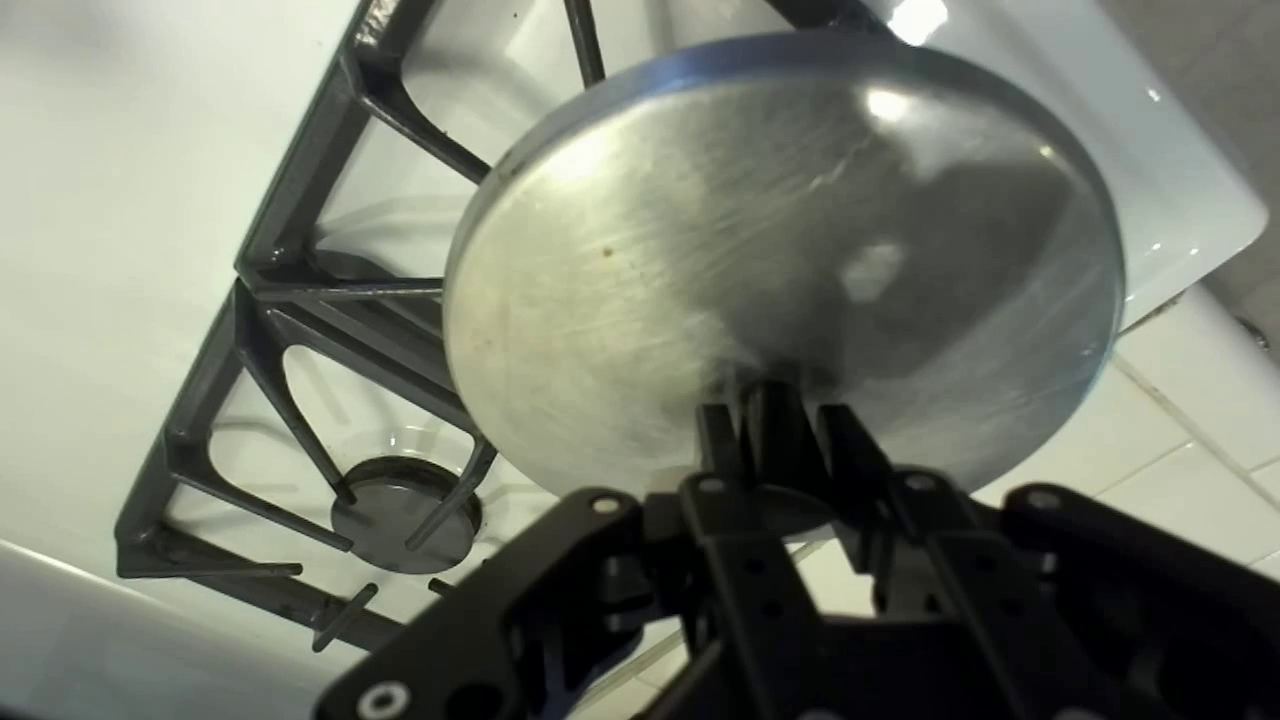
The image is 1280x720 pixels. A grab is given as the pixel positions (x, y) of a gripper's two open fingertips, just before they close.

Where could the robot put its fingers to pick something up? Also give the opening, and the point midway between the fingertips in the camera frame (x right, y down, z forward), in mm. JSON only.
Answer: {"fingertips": [[326, 598], [367, 617]], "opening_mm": 28, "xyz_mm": [-187, 152, 460]}

